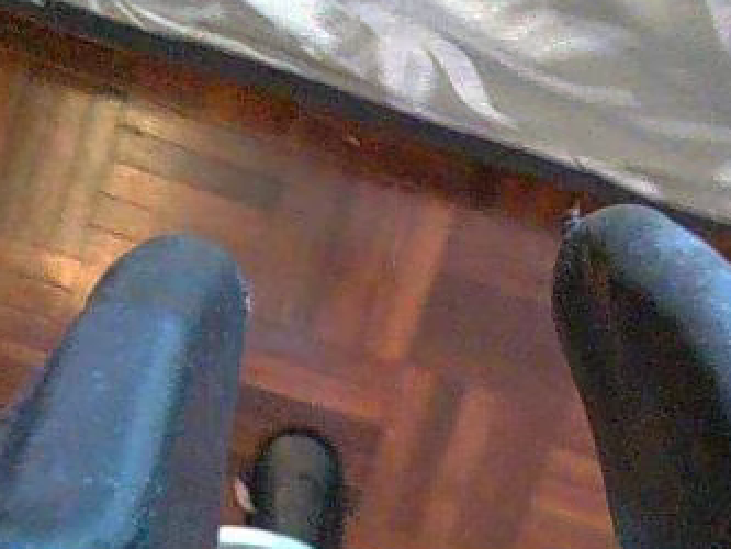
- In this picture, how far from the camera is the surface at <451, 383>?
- Approx. 67.3 centimeters
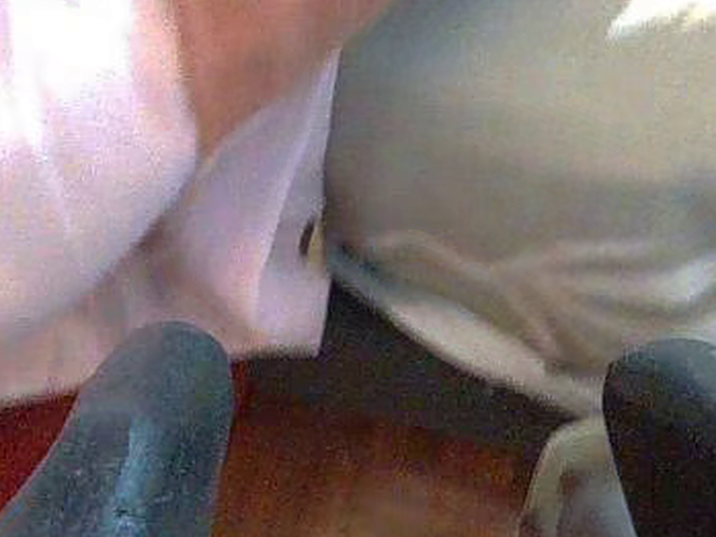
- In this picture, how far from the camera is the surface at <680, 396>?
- Approx. 8.7 centimeters
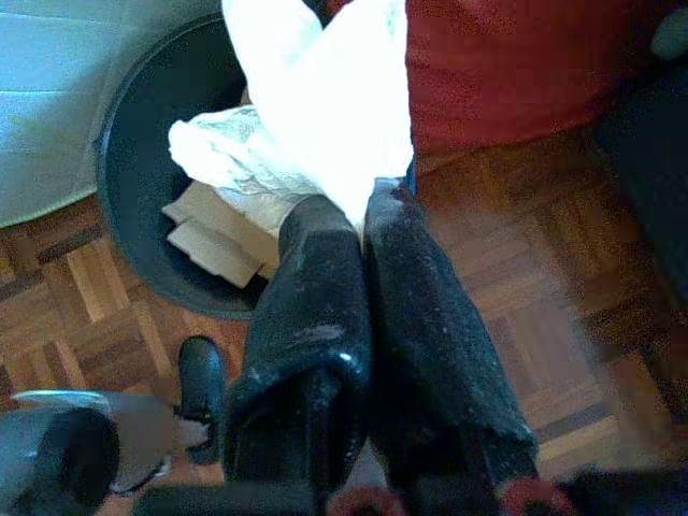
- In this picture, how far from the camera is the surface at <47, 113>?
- Approx. 47.3 centimeters
